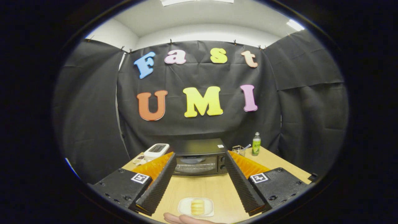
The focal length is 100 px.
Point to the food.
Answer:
(198,207)

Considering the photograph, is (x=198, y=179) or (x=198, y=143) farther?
(x=198, y=143)

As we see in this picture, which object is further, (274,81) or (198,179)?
(274,81)

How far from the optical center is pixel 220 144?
54.8 centimetres

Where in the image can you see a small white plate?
[183,207]

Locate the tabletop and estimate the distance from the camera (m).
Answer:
(205, 188), 0.376 m

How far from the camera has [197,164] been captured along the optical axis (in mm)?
459

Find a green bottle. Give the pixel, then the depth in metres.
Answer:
(256, 144), 0.621 metres

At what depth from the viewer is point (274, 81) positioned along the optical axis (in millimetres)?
928

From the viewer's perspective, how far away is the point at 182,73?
93.0 centimetres

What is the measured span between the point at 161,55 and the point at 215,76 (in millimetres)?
701

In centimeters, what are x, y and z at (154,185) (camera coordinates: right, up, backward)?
(-4.1, -6.9, -6.1)

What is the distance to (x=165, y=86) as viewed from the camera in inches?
35.50

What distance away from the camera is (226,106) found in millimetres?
916

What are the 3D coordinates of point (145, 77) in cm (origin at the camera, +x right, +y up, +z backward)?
(-58.9, 46.4, -89.3)

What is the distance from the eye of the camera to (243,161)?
0.107 metres

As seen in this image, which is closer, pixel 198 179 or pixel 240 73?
pixel 198 179

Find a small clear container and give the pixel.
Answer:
[238, 150]

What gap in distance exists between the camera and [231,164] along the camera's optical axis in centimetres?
10.8

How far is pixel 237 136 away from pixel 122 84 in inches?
53.24

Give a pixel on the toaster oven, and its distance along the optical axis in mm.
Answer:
[199, 157], 442 mm

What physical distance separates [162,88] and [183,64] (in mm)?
374

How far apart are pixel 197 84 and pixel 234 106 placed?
0.421 metres
